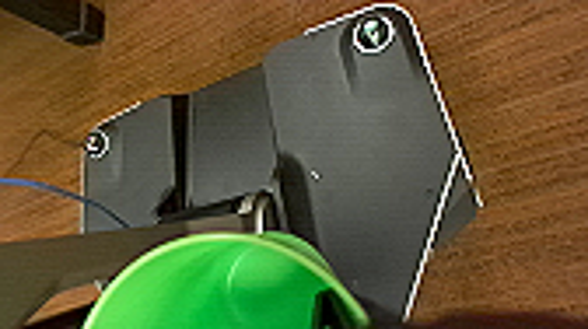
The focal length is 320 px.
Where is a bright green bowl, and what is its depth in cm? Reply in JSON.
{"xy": [229, 281], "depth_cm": 17.5}
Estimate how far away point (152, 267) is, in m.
0.135
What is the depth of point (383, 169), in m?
0.402
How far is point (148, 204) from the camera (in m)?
0.543
